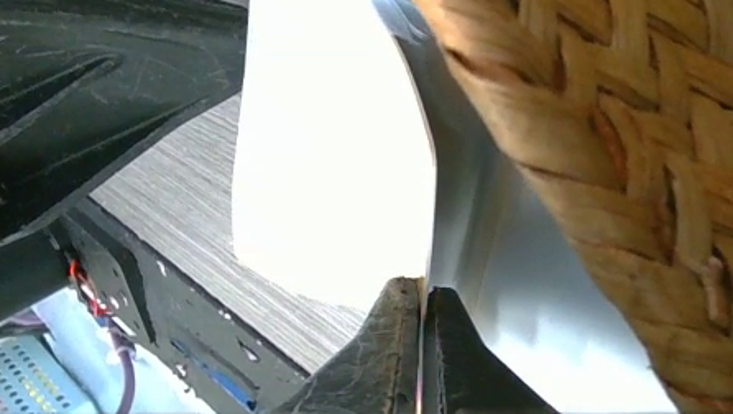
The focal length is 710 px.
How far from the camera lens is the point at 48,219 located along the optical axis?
17.9 centimetres

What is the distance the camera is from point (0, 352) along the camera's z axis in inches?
31.90

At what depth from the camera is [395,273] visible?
0.193 metres

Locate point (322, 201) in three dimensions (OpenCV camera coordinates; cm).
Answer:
(-1.1, -0.2, 19.8)

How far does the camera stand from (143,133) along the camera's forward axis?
0.181m

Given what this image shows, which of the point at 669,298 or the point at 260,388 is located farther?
the point at 260,388

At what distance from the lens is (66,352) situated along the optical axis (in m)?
0.753

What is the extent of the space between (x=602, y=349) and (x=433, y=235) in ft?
0.156

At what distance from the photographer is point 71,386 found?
79.8 cm

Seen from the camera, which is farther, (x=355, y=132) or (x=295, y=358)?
(x=295, y=358)

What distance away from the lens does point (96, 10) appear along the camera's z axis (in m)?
0.159

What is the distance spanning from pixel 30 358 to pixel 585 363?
784mm

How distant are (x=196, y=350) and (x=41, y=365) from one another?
499 millimetres

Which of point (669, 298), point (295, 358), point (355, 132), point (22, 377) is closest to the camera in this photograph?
point (669, 298)

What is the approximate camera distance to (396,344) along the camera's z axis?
0.107 m

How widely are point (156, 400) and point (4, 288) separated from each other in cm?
13.7

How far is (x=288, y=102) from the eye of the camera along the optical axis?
0.611 ft

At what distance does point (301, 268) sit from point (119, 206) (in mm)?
188

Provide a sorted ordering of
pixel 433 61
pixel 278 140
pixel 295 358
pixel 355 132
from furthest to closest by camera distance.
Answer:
pixel 295 358 > pixel 278 140 > pixel 355 132 > pixel 433 61

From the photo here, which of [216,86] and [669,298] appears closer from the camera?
[669,298]

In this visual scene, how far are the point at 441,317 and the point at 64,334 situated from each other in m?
0.659

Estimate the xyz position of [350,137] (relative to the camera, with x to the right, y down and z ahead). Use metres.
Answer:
(-0.003, -0.017, 0.176)

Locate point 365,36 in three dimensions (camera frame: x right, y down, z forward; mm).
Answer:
(0, -37, 156)
